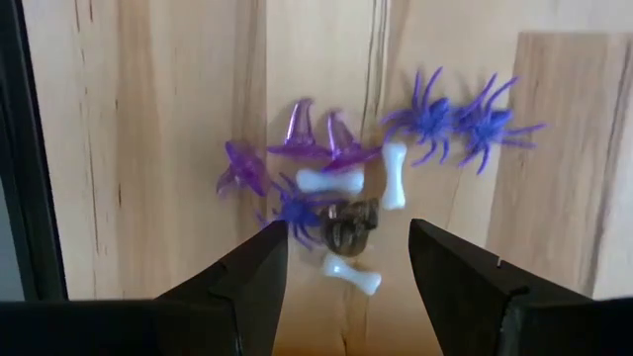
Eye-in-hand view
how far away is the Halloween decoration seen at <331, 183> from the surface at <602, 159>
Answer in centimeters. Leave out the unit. 9.8
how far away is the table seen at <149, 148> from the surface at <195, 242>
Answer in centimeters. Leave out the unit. 4.3
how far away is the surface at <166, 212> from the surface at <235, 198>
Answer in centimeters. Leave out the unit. 3.1
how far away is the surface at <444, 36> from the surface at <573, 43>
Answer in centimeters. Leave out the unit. 4.3
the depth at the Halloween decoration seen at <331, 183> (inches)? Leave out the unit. 4.8
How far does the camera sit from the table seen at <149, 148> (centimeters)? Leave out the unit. 12.8
